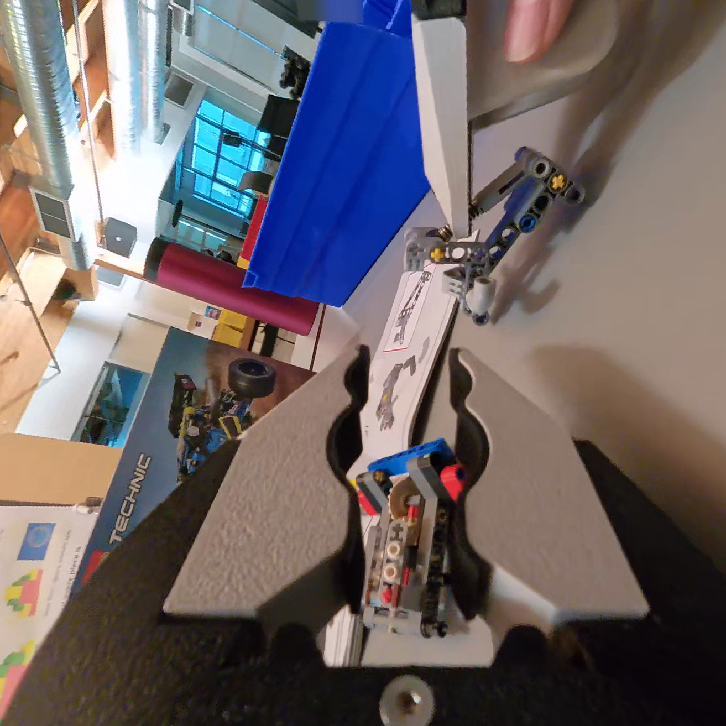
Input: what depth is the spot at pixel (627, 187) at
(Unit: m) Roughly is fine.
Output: Roughly 0.14 metres.
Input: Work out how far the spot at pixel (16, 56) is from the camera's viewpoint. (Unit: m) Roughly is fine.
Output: Roughly 3.85 metres.
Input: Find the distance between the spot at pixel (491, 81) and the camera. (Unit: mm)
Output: I'd estimate 143 millimetres.
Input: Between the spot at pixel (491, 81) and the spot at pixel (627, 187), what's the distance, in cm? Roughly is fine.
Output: roughly 6 centimetres
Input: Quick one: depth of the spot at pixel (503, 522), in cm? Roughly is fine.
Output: I'd say 7 centimetres.
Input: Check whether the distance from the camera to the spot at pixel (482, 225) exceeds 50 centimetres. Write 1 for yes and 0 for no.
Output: 0
